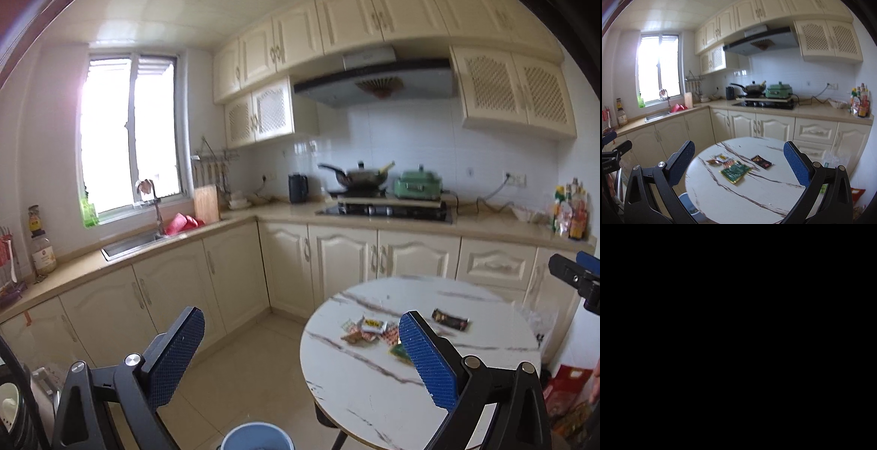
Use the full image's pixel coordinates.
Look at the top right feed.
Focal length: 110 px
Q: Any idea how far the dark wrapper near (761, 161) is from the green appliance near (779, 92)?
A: approximately 0.705 m
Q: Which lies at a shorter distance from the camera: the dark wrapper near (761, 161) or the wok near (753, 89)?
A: the dark wrapper
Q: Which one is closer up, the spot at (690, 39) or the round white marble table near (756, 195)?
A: the round white marble table near (756, 195)
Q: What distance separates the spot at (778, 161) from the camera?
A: approximately 0.410 m
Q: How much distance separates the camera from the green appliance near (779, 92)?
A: approximately 0.933 m
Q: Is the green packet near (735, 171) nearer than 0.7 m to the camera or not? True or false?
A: true
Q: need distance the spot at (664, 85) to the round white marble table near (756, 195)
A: approximately 1.976 m
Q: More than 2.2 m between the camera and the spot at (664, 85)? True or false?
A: false
